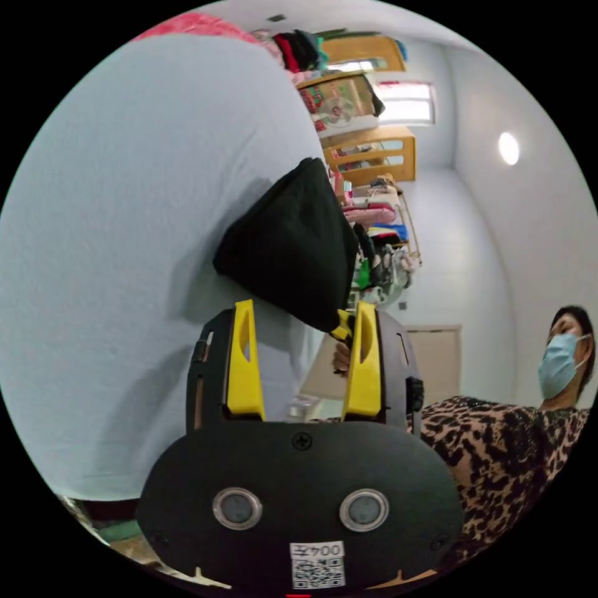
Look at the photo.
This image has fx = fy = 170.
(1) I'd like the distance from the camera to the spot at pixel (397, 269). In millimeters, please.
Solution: Roughly 2012 millimeters.
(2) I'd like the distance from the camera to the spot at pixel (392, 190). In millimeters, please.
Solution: Roughly 2262 millimeters.
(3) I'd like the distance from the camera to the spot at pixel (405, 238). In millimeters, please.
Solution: Roughly 2093 millimeters.
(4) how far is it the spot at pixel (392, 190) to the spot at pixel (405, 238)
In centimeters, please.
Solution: I get 93.1 centimeters.
